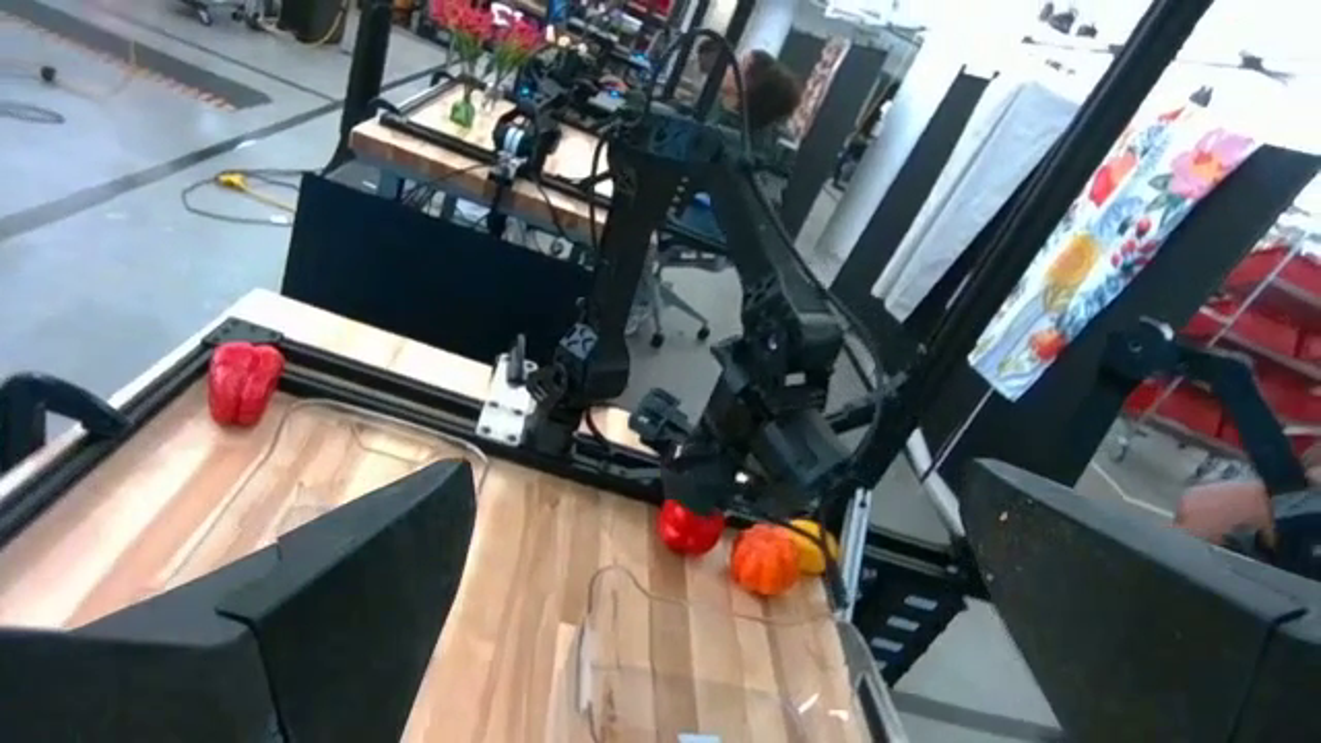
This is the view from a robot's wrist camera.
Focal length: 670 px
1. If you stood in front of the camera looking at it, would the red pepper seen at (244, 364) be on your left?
no
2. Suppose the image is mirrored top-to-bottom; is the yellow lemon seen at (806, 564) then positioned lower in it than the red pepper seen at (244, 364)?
no
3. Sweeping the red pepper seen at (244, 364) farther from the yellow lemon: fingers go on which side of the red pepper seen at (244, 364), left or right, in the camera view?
right
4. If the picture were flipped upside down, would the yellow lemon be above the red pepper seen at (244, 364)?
yes
